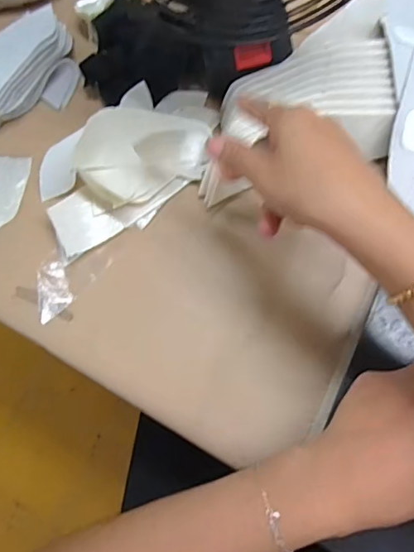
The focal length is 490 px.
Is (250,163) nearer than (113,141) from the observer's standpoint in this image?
Yes

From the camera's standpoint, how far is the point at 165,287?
0.410 metres

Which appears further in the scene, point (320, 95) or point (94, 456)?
point (94, 456)

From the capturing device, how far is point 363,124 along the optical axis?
1.275ft

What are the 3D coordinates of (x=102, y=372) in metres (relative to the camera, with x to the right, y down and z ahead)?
(-0.083, 0.075, 0.394)

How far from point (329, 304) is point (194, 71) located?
0.810ft

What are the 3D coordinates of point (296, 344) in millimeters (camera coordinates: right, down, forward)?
(70, 53, 395)

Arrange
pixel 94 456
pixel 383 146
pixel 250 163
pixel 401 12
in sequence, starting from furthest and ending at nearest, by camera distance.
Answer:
pixel 94 456, pixel 401 12, pixel 383 146, pixel 250 163

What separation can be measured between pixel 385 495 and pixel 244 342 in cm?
14.5

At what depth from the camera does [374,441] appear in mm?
302

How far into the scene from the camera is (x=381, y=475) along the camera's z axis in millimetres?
294

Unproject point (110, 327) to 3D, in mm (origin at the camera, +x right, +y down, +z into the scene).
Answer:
(-79, 41, 403)

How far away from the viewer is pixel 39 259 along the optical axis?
41.2 cm

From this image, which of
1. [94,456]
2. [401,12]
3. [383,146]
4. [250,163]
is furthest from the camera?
[94,456]

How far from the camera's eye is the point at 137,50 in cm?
41.0

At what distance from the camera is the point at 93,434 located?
110.9 cm

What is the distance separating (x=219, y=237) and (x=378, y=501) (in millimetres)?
216

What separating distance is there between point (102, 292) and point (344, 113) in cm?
24.8

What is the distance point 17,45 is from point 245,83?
8.24 inches

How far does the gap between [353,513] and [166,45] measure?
0.366 metres

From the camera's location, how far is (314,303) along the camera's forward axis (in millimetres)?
395

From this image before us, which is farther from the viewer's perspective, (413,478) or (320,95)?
(320,95)

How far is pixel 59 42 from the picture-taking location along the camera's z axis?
16.85 inches
